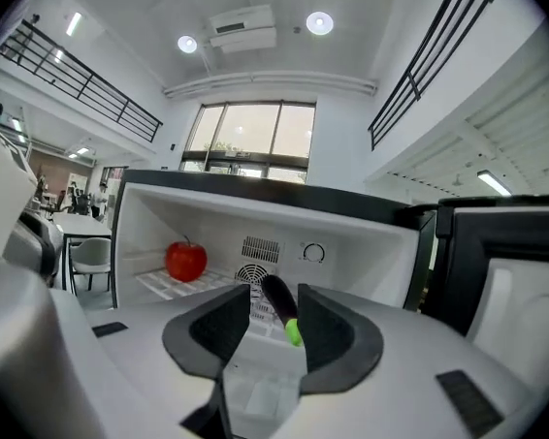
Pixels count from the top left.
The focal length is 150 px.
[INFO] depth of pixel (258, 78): 275 cm
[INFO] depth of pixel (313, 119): 303 cm
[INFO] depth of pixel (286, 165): 312 cm
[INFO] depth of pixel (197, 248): 26 cm
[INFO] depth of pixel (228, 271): 34 cm
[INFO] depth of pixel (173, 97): 330 cm
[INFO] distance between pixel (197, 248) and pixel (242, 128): 397 cm
